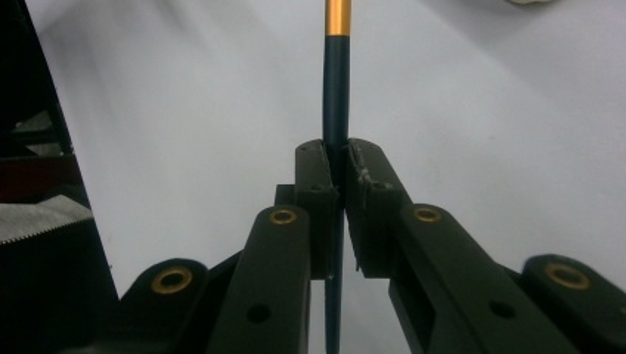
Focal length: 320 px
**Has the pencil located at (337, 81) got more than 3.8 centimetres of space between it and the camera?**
Yes

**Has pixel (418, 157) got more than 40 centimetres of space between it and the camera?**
No

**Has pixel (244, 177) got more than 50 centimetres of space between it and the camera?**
No

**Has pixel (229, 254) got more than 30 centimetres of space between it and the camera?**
No

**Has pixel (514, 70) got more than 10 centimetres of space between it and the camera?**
Yes

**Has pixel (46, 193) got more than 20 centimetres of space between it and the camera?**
Yes

